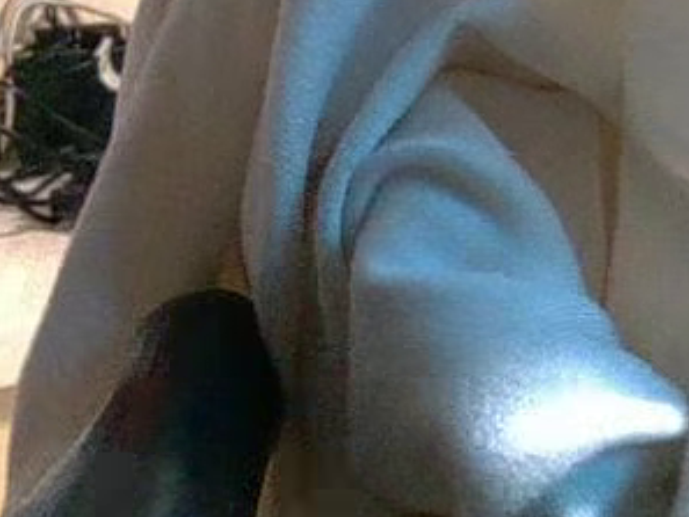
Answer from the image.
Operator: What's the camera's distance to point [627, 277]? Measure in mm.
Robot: About 79 millimetres.
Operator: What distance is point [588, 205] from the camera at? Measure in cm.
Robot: Looks like 8.4 centimetres.
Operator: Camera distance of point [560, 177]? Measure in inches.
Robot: It's roughly 3.3 inches from the lens.
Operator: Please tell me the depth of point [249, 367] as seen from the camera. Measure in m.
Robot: It's 0.087 metres away.
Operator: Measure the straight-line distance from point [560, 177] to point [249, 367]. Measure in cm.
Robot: approx 3.3 centimetres
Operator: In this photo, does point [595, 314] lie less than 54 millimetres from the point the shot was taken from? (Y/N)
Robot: N
